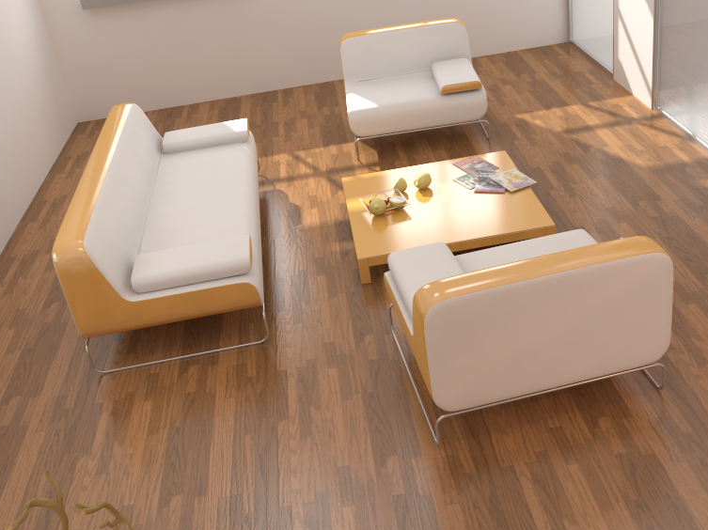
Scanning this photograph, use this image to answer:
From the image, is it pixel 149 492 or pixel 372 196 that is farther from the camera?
pixel 372 196

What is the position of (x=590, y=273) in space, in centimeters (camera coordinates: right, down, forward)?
(81, 3, 283)

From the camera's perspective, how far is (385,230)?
14.2 feet

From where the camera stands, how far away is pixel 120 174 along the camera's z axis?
4.35 metres

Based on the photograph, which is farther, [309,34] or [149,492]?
[309,34]

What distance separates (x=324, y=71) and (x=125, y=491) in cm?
470

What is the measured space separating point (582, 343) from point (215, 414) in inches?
59.6

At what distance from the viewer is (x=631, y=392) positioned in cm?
321

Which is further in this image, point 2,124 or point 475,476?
point 2,124

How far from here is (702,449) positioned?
114 inches

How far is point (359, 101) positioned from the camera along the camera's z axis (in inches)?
217

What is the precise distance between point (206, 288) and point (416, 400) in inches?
41.6

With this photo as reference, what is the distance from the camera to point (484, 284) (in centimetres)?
280

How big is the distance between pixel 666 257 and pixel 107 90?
541 centimetres

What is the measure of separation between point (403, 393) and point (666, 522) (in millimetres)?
1130

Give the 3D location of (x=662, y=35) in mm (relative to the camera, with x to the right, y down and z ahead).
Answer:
(1974, -1471, 5244)

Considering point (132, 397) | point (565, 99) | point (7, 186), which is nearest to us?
point (132, 397)

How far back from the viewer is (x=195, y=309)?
3736 mm

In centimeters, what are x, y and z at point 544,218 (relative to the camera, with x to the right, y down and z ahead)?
(96, -24, 418)

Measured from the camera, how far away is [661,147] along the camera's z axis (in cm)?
506

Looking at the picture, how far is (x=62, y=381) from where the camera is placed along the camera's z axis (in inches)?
151

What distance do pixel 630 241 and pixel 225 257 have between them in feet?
5.76

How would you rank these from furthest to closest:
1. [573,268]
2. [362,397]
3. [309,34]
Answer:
[309,34] > [362,397] > [573,268]
